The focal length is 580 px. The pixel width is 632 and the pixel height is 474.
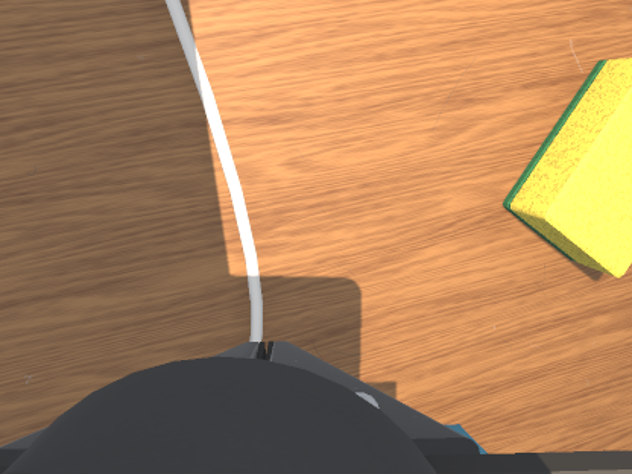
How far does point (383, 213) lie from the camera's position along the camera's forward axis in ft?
1.02

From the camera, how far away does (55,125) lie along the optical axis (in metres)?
0.26

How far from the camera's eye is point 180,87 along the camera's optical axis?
26.7cm

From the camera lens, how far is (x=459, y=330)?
342 millimetres

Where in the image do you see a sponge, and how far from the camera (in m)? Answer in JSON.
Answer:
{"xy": [614, 163], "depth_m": 0.298}

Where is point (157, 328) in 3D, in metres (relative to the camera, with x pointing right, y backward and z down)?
(-0.079, -0.290, 0.046)

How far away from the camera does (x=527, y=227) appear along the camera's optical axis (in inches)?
13.34

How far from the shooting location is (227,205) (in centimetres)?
28.6

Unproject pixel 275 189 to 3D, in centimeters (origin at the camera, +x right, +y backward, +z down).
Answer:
(-2.0, -29.1, -2.4)

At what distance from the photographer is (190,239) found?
0.28m

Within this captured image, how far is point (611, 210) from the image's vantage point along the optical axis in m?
0.30

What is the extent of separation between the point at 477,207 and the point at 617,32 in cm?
12.7
